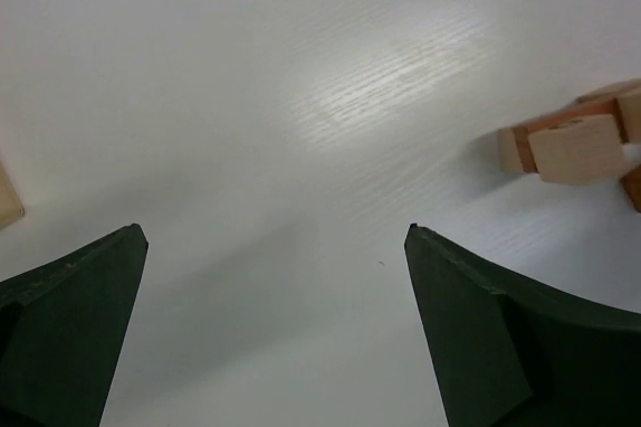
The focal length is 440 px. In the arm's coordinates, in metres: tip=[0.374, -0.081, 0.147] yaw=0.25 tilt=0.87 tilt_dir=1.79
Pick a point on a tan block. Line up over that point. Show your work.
Tan block: pixel (575, 152)
Going straight down, the gripper lands at: (273, 209)
Error right in the image ≈ 0.156 m
Error up in the image ≈ 0.032 m
Image right, in the arm's axes = (cos(yaw), sin(yaw)) = (cos(0.25), sin(0.25)) = (0.969, 0.247)
Image up, in the arm's axes = (-sin(yaw), cos(yaw)) = (-0.247, 0.969)
Move = error right × image right + error up × image up = 0.156 × (0.969, 0.247) + 0.032 × (-0.247, 0.969) = (0.143, 0.070) m
Goal = tip + move = (0.374, -0.081) + (0.143, 0.070) = (0.517, -0.011) m
Length of the move = √(0.143² + 0.070²) = 0.159 m
Already lined up (within 0.02 m)? 0.159 ≥ 0.02, so no
